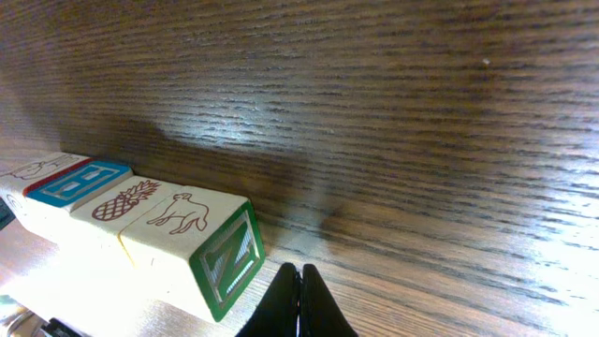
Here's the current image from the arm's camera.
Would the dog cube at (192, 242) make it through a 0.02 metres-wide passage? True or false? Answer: false
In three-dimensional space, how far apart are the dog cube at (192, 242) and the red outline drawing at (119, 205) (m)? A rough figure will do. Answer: 0.04 metres
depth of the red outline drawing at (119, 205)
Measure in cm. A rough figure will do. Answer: 11 centimetres
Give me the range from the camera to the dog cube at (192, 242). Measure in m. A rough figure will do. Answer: 0.08 metres
